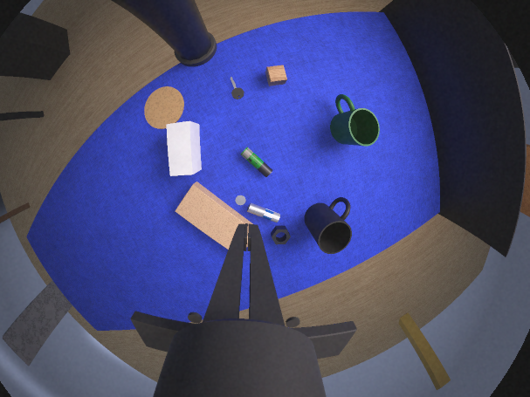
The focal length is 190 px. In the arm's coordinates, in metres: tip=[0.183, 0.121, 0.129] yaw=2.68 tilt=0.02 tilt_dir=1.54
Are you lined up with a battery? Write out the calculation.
Battery: at (257, 161)
Going straight down, the gripper lands at: (249, 181)
Error right in the image ≈ 0.013 m
Error up in the image ≈ 0.043 m
Image right, in the arm's axes = (cos(yaw), sin(yaw)) = (cos(2.68), sin(2.68)) = (-0.895, 0.445)
Image up, in the arm's axes = (-sin(yaw), cos(yaw)) = (-0.445, -0.895)
Move = error right × image right + error up × image up = 0.013 × (-0.895, 0.445) + 0.043 × (-0.445, -0.895) = (-0.031, -0.033) m
Target = tip + move = (0.183, 0.121) + (-0.031, -0.033) = (0.152, 0.088) m
Distance to move = √((-0.031)² + (-0.033)²) = 0.045 m
Lined up (within 0.02 m)? 0.045 ≥ 0.02, so no
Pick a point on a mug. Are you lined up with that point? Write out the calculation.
Mug: at (334, 232)
Going straight down, the gripper lands at: (249, 181)
Error right in the image ≈ 0.192 m
Error up in the image ≈ -0.092 m
Image right, in the arm's axes = (cos(yaw), sin(yaw)) = (cos(2.68), sin(2.68)) = (-0.895, 0.445)
Image up, in the arm's axes = (-sin(yaw), cos(yaw)) = (-0.445, -0.895)
Move = error right × image right + error up × image up = 0.192 × (-0.895, 0.445) + (-0.092) × (-0.445, -0.895) = (-0.131, 0.168) m
Target = tip + move = (0.183, 0.121) + (-0.131, 0.168) = (0.052, 0.289) m
Distance to move = √((-0.131)² + 0.168²) = 0.213 m
Lined up (within 0.02 m)? 0.213 ≥ 0.02, so no
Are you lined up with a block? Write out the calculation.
Block: at (183, 148)
Going straight down, the gripper lands at: (249, 181)
Error right in the image ≈ -0.119 m
Error up in the image ≈ 0.069 m
Image right, in the arm's axes = (cos(yaw), sin(yaw)) = (cos(2.68), sin(2.68)) = (-0.895, 0.445)
Image up, in the arm's axes = (-sin(yaw), cos(yaw)) = (-0.445, -0.895)
Move = error right × image right + error up × image up = -0.119 × (-0.895, 0.445) + 0.069 × (-0.445, -0.895) = (0.076, -0.115) m
Target = tip + move = (0.183, 0.121) + (0.076, -0.115) = (0.259, 0.006) m
Distance to move = √(0.076² + (-0.115)²) = 0.138 m
Lined up (within 0.02 m)? 0.138 ≥ 0.02, so no
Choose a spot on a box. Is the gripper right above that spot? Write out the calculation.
Box: at (210, 215)
Going straight down, the gripper lands at: (249, 181)
Error right in the image ≈ -0.077 m
Error up in the image ≈ -0.067 m
Image right, in the arm's axes = (cos(yaw), sin(yaw)) = (cos(2.68), sin(2.68)) = (-0.895, 0.445)
Image up, in the arm's axes = (-sin(yaw), cos(yaw)) = (-0.445, -0.895)
Move = error right × image right + error up × image up = -0.077 × (-0.895, 0.445) + (-0.067) × (-0.445, -0.895) = (0.099, 0.026) m
Target = tip + move = (0.183, 0.121) + (0.099, 0.026) = (0.282, 0.147) m
Distance to move = √(0.099² + 0.026²) = 0.102 m
Lined up (within 0.02 m)? 0.102 ≥ 0.02, so no
